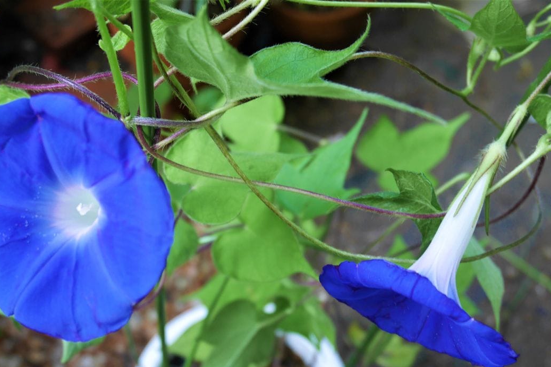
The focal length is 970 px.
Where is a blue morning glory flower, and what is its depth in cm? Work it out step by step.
Position in the image: (60, 214)
Opposite edges: (2, 105), (119, 327)
Span in pixels = sqrt((119 - 2)^2 + (327 - 105)^2) = 251 px
Physical span ≈ 8.0 cm
Depth = focal length * physical span / span in pixels = 970 * 8.0 / 251 = 30.9 cm
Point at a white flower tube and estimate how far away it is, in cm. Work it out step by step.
Position in the image: (458, 225)
Opposite edges: (433, 283), (498, 142)
Span in pixels = sqrt((498 - 433)^2 + (283 - 142)^2) = 155 px
Physical span ≈ 5.2 cm
Depth = focal length * physical span / span in pixels = 970 * 5.2 / 155 = 32.5 cm
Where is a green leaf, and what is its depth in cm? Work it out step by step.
Position in the image: (260, 67)
Opposite edges: (155, 39), (441, 120)
Span in pixels = sqrt((441 - 155)^2 + (120 - 39)^2) = 297 px
Physical span ≈ 8.9 cm
Depth = focal length * physical span / span in pixels = 970 * 8.9 / 297 = 29.1 cm
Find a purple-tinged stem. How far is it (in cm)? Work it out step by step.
Position in the image: (288, 187)
Opposite edges: (140, 142), (443, 215)
Span in pixels = sqrt((443 - 140)^2 + (215 - 142)^2) = 312 px
Physical span ≈ 10.7 cm
Depth = focal length * physical span / span in pixels = 970 * 10.7 / 312 = 33.3 cm
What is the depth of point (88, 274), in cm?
31.1
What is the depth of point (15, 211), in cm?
32.0
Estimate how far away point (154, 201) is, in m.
0.28
